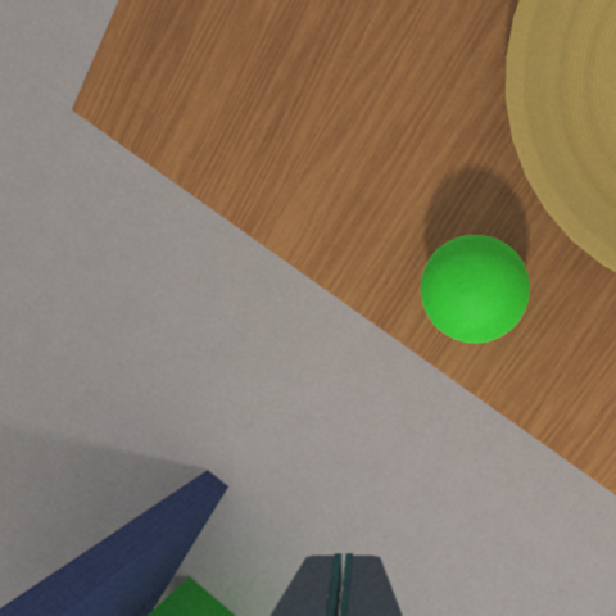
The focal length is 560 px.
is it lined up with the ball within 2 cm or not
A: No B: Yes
A

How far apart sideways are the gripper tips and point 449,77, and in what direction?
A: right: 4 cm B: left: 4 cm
A

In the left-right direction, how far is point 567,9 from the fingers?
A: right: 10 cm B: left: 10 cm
A

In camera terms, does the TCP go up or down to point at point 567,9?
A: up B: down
A

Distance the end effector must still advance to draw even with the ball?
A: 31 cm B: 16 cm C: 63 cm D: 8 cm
B

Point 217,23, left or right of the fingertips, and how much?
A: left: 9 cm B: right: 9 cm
A

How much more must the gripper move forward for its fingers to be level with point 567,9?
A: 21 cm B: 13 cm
A

